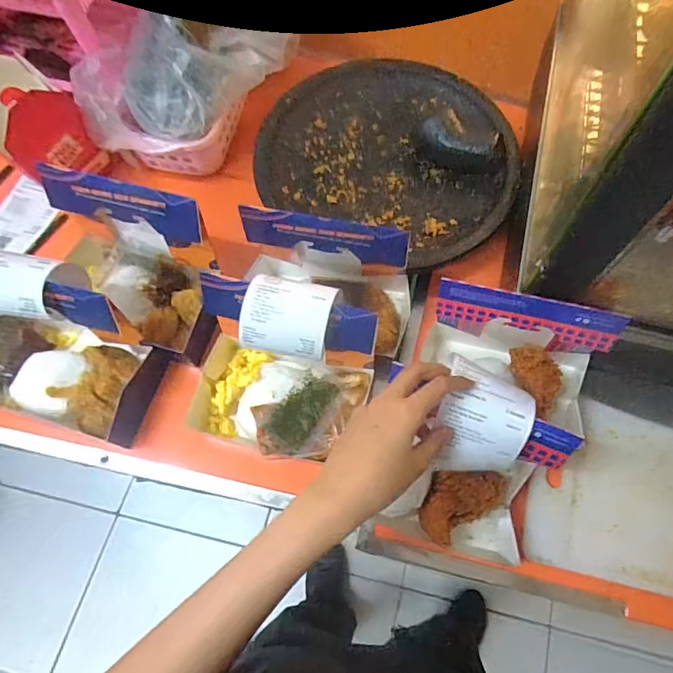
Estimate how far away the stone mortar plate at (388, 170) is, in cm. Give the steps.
Opposite edges: (252, 166), (521, 166)
Real size: about 37.1 cm
Apparent size = 521 - 252 = 269 px
Focal length: about 470 px
Distance = focal length * real size / apparent size = 470 * 37.1 / 269 = 64.8 cm
